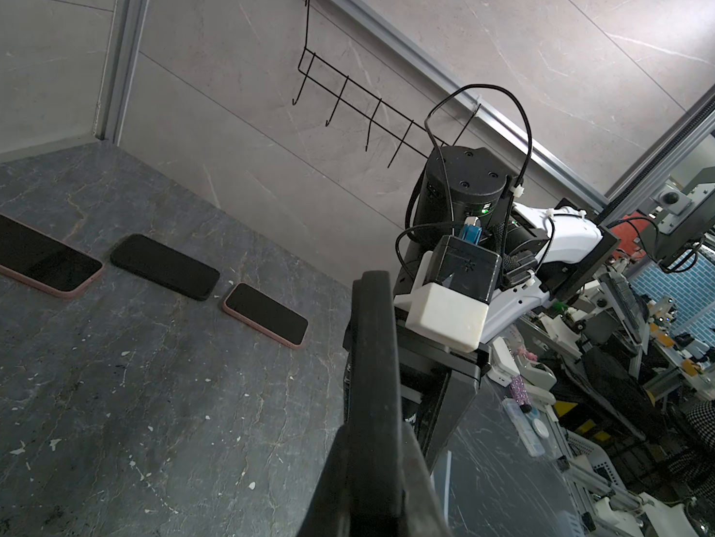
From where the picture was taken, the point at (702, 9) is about 20.6 inches away.
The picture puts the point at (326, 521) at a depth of 2.5 inches.
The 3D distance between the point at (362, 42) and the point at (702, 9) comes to 23.6 inches.
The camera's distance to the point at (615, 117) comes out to 24.2 inches.
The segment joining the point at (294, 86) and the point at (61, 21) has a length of 15.0 inches.
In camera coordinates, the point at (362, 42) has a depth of 24.6 inches.
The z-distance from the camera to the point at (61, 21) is 22.0 inches.
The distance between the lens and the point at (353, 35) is 24.5 inches.
